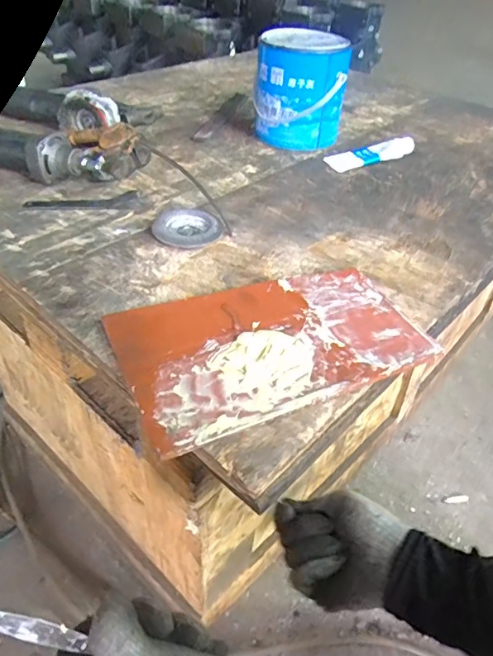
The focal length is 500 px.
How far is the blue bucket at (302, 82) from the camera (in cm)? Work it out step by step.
Edge pixels: (302, 28), (302, 151)
Real size ≈ 21.9 cm
Size in pixels = 151 − 28 = 123 px
Distance = focal length × real size / size in pixels = 500 × 21.9 / 123 = 89.0 cm
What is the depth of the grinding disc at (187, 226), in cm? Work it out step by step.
Edge pixels: (150, 229), (223, 229)
Real size ≈ 9.6 cm
Size in pixels = 223 − 150 = 73 px
Distance = focal length × real size / size in pixels = 500 × 9.6 / 73 = 65.8 cm
